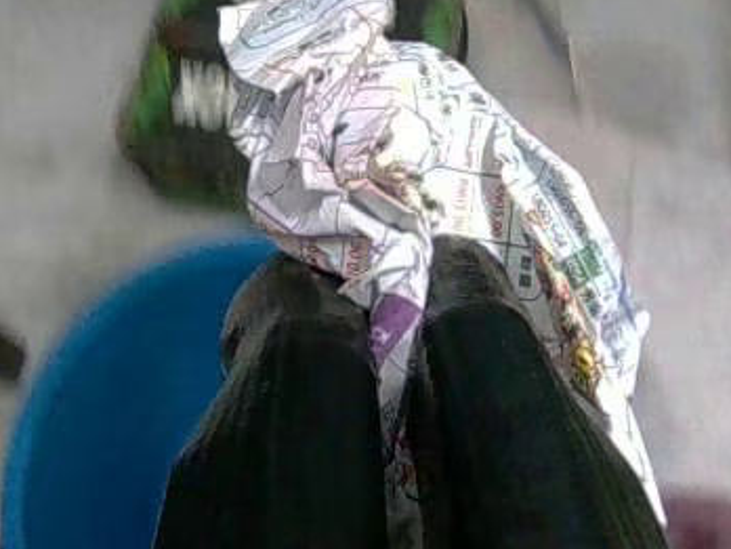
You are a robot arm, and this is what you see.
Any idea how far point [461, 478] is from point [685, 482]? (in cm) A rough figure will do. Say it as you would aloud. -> sixty-nine centimetres
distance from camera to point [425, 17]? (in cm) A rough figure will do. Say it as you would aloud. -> sixty-five centimetres
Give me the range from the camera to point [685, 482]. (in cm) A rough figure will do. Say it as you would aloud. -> seventy centimetres
